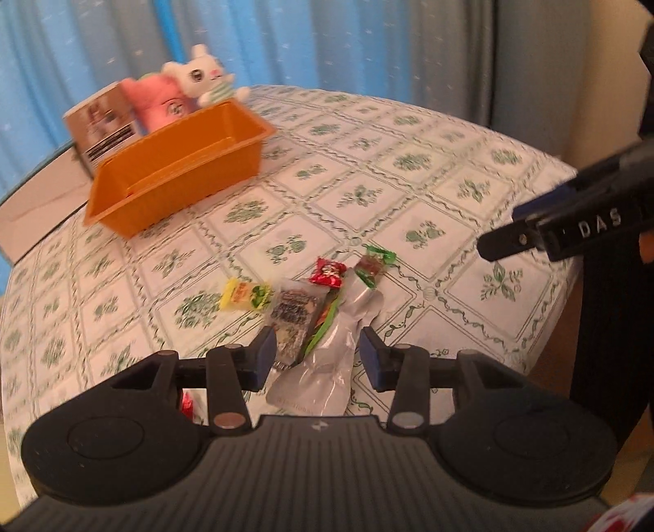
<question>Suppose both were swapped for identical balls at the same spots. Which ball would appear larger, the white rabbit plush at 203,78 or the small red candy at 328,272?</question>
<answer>the small red candy</answer>
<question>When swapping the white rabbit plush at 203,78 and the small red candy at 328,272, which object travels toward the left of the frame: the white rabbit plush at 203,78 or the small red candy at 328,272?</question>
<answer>the small red candy</answer>
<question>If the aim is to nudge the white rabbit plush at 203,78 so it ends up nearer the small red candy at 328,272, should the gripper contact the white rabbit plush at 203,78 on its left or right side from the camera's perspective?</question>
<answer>left</answer>
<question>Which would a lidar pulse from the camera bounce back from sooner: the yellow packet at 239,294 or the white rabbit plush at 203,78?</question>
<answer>the yellow packet</answer>
